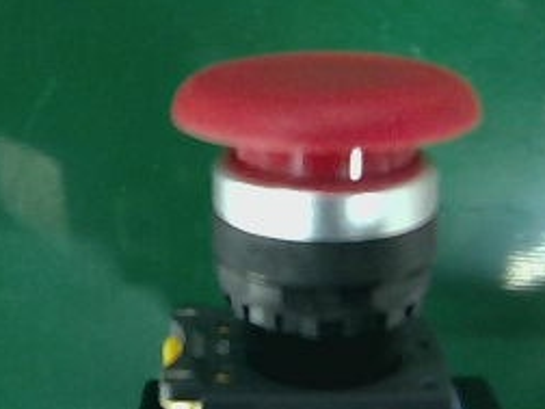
distance from camera to the red-capped button? Give it in m. No need to be exact.
=> 0.13 metres
Looking at this picture, how long is the red-capped button? Give it in m. No need to be exact.
=> 0.04 metres
